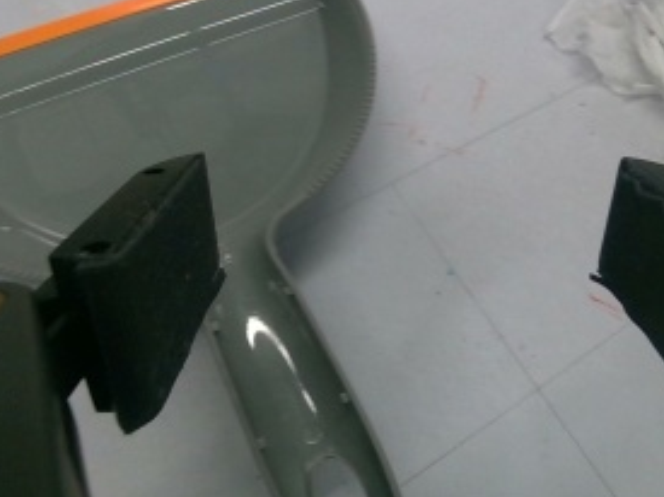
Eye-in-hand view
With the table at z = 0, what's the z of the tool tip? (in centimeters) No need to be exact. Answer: 8 cm.
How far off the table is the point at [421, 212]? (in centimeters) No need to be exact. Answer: 0 cm.
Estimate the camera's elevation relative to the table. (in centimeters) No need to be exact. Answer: 18 cm.
